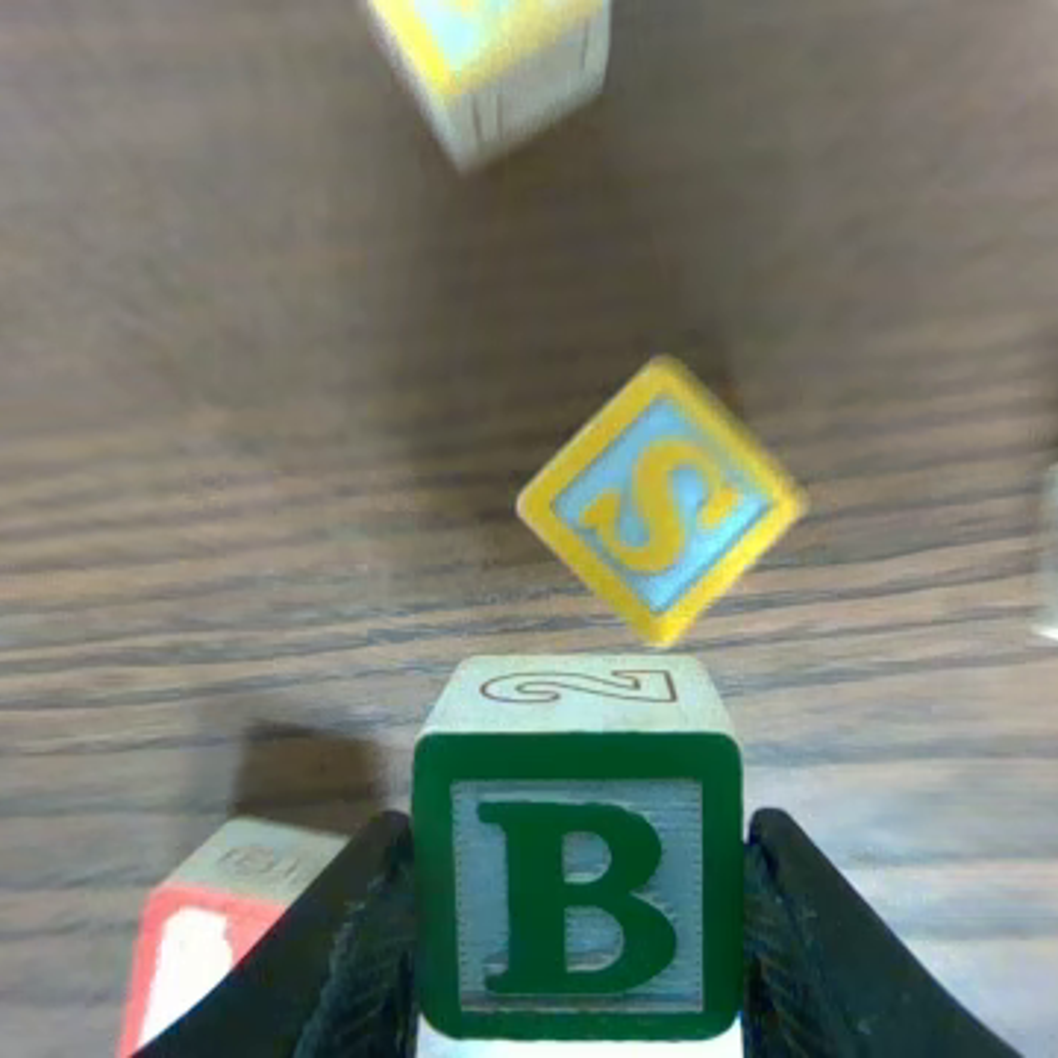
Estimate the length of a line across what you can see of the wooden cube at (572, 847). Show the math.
Real span ~ 2.8 cm
Edge pixels: (415, 847), (739, 847)
Apparent span = 739 - 415 = 324 px
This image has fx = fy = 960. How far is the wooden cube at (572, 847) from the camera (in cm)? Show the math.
Distance = focal length * real span / apparent span = 960 * 2.8 / 324 = 8.3 cm
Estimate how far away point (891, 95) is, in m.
0.160
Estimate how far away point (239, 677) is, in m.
0.165
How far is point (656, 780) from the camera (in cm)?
8.1
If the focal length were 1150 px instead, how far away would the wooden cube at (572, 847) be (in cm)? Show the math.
Distance = focal length * real span / apparent span = 1150 * 2.8 / 324 = 9.9 cm
